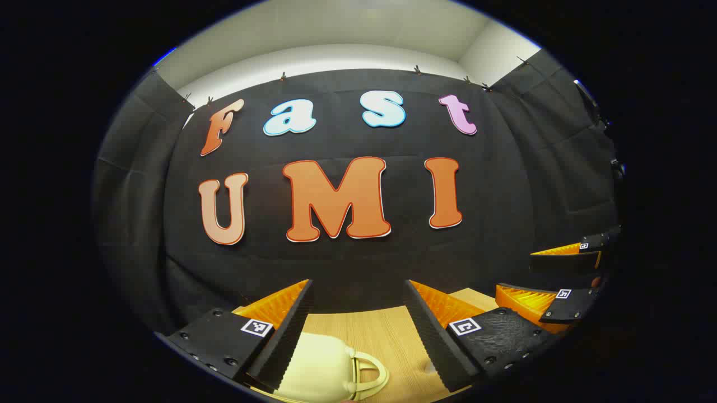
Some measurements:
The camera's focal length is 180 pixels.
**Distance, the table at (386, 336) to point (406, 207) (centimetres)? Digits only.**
52.5

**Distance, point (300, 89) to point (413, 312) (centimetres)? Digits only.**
103.2

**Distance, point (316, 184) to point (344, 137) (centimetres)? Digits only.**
24.3

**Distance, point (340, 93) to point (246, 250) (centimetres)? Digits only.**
90.3

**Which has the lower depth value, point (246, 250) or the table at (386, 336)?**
table at (386, 336)

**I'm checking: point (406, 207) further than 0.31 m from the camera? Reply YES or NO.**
YES

